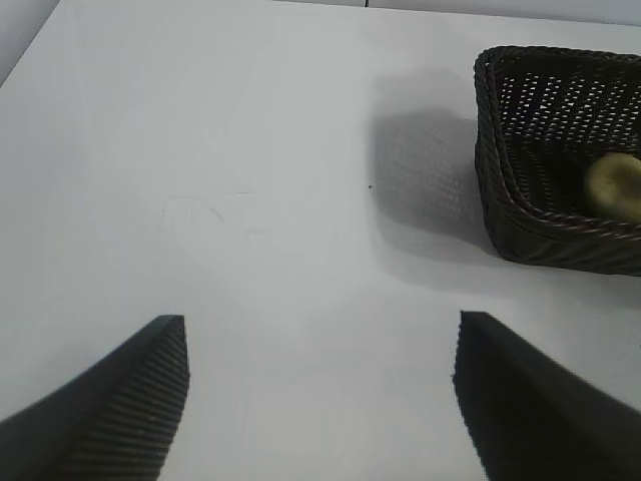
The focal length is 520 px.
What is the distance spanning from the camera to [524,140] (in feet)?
1.686

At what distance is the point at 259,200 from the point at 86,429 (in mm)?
385

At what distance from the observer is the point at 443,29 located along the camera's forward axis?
0.638 m

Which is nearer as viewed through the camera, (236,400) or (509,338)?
(509,338)

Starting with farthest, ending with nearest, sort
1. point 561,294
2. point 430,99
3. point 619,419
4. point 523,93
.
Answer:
point 430,99 → point 523,93 → point 561,294 → point 619,419

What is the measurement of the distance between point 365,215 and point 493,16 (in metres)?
0.381

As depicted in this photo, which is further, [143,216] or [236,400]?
[143,216]

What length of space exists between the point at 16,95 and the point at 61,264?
219 millimetres

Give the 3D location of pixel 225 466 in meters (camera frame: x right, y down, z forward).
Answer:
(-0.062, 0.147, 0.320)

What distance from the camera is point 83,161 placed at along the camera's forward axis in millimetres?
464

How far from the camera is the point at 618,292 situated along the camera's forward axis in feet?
1.385

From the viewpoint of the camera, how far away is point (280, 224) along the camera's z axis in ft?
1.438

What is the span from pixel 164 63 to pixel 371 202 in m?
0.280

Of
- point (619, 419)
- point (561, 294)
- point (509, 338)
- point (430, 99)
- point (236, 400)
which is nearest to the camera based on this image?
point (619, 419)

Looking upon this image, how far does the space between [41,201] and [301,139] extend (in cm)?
23.3

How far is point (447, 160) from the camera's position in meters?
0.501

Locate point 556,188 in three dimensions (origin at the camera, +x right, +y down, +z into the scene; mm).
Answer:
(210, -35, 475)

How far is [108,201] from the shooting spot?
1.439 feet

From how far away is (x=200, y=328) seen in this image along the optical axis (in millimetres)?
373

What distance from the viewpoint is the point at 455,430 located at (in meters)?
0.344

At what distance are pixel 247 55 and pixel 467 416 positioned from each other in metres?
0.530

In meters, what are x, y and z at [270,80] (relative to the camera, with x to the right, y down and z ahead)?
(-0.060, -0.157, 0.554)

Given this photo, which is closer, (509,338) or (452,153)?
(509,338)
